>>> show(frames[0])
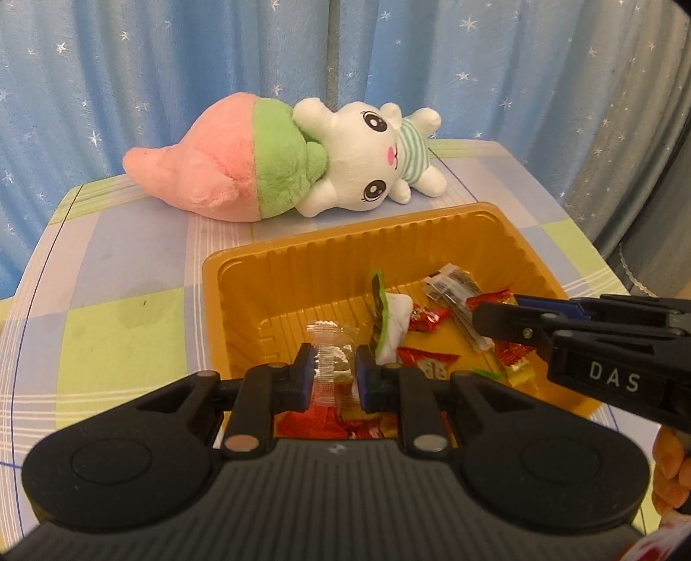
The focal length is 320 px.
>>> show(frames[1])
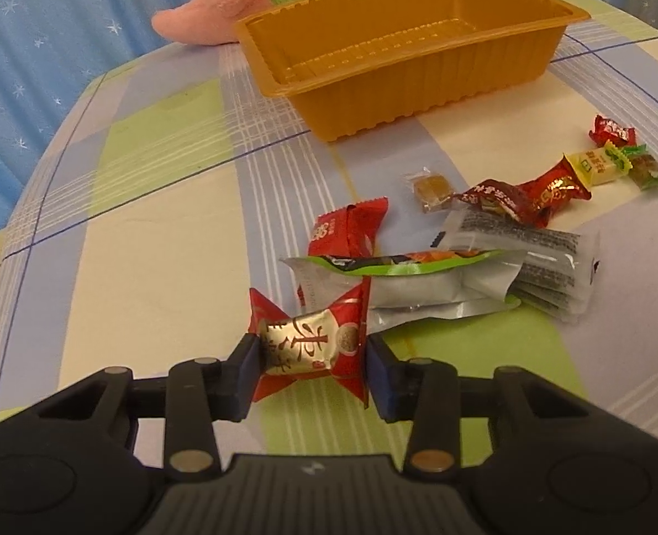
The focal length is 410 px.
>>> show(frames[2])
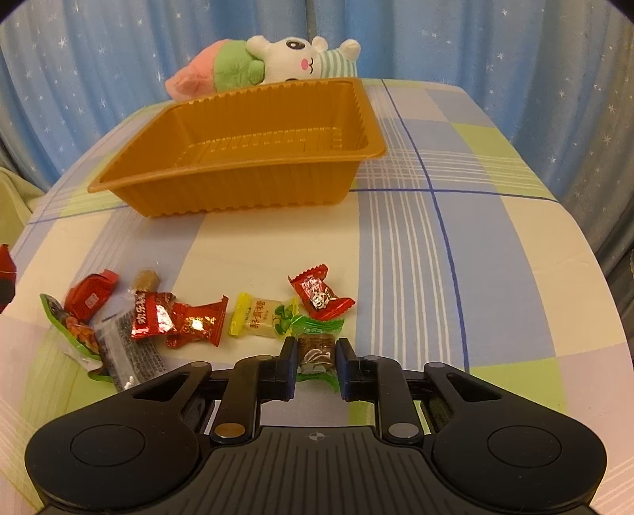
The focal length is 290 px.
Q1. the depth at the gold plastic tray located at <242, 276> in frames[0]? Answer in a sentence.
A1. The gold plastic tray located at <242, 276> in frames[0] has a depth from the camera of 24.1 cm.

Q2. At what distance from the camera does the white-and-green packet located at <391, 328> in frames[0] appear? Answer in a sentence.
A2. The z-distance from the camera to the white-and-green packet located at <391, 328> in frames[0] is 24.5 cm.

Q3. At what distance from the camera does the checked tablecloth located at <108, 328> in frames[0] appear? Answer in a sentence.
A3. Along the camera's viewing axis, the checked tablecloth located at <108, 328> in frames[0] is 25.5 cm out.

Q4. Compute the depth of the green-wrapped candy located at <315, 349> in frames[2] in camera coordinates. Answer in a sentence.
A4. The depth at the green-wrapped candy located at <315, 349> in frames[2] is 13.7 cm.

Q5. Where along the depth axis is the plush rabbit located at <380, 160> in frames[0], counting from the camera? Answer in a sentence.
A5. The camera sees the plush rabbit located at <380, 160> in frames[0] at a depth of 31.8 cm.

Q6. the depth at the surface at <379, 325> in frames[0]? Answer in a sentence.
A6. Measured from the camera, the surface at <379, 325> in frames[0] is 24.3 cm away.

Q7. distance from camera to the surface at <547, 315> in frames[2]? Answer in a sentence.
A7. The surface at <547, 315> in frames[2] has a depth from the camera of 17.4 cm.

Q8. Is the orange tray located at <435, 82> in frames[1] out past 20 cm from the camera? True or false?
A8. true

